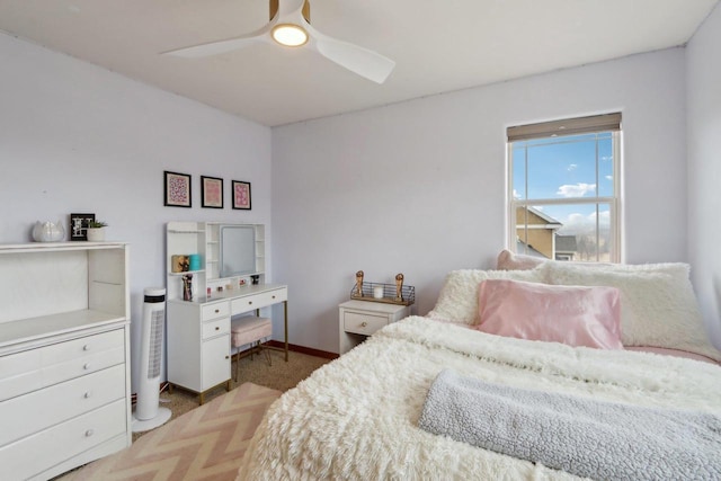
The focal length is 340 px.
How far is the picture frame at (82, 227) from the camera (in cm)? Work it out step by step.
Opposite edges: (82, 213), (82, 241)
Physical size ≈ 18.7 cm
Size in the image = 241 - 213 = 28 px
Depth = focal length * physical size / size in the image = 340 * 18.7 / 28 = 227.1 cm
